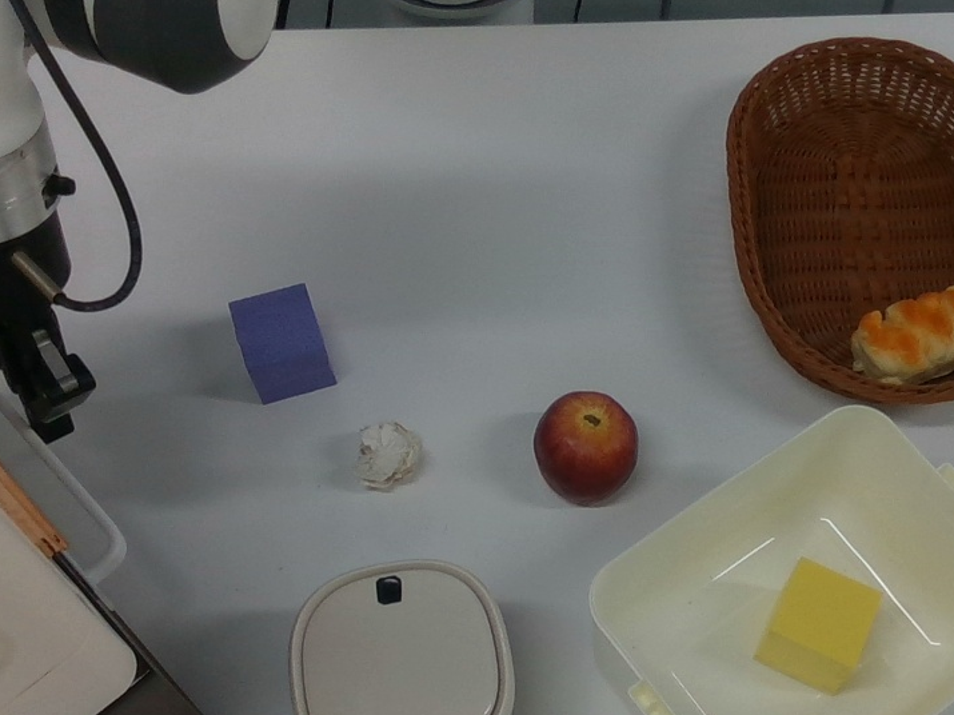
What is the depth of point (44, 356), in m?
0.658
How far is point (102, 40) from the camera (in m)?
0.569
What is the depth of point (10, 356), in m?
0.673
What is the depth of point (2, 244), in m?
0.627
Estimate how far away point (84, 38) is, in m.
0.572
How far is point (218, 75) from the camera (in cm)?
58.5
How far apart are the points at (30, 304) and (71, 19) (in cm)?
15.4
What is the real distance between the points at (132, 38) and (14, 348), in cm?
20.4
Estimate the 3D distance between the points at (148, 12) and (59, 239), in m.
0.151
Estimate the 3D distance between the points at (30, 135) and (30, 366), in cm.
14.6
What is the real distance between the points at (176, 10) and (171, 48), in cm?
2.0
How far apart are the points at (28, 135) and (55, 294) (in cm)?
9.8
